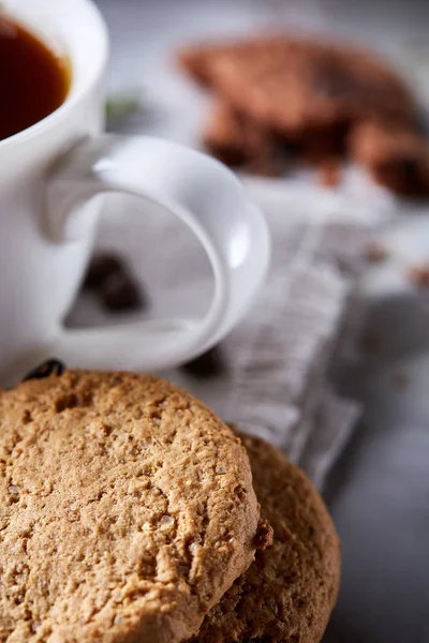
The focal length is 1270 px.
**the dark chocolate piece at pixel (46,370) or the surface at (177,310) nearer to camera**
Pretty sure it's the dark chocolate piece at pixel (46,370).

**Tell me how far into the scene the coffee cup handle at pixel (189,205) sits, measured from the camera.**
It's 22.8 centimeters away.

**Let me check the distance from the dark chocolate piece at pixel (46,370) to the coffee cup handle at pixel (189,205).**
Close to 4.7 centimeters.

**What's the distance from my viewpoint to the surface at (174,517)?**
I'd estimate 21.3 centimeters.

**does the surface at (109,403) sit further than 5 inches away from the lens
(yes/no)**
Yes

